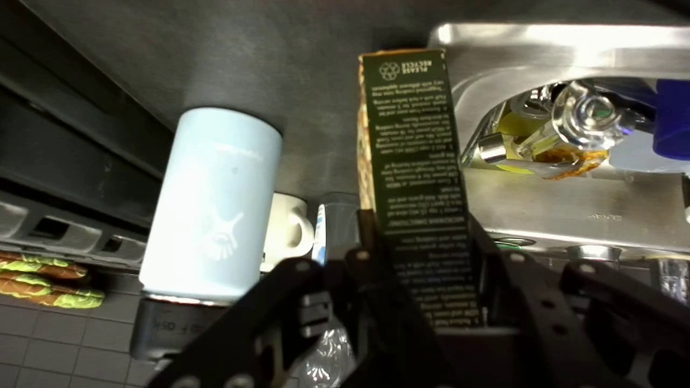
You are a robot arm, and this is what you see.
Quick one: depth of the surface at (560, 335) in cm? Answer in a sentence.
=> Its depth is about 8.5 cm.
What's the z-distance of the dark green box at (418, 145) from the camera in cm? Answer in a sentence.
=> The depth is 14.7 cm.
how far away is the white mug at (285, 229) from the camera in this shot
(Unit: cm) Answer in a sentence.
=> It's roughly 45.0 cm from the lens.
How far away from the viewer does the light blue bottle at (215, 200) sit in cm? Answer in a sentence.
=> I'd say 24.9 cm.
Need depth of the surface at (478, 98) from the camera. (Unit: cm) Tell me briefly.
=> Depth: 20.3 cm.
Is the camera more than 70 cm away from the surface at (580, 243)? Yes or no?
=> No
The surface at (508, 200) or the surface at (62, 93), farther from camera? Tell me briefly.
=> the surface at (508, 200)
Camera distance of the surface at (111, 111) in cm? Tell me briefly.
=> 25.6 cm, roughly.
